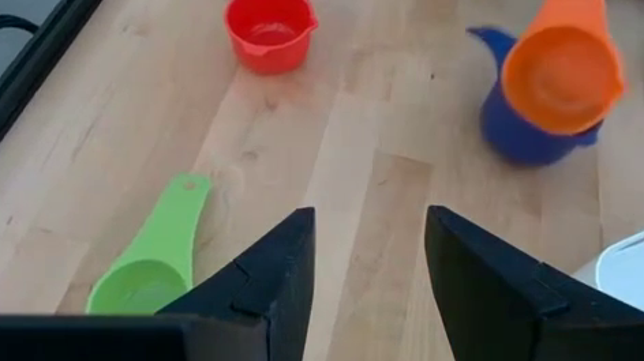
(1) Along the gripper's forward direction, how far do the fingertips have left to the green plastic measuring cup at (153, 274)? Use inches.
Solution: Approx. 6.0 inches.
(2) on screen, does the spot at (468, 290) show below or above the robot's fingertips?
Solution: The spot at (468, 290) appears below the robot's fingertips in the shot.
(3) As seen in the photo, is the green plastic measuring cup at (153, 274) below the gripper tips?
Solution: Yes.
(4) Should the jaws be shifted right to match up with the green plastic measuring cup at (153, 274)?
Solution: No
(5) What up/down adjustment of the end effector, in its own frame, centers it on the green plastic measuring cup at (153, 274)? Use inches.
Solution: Approximately 4.7 inches down.
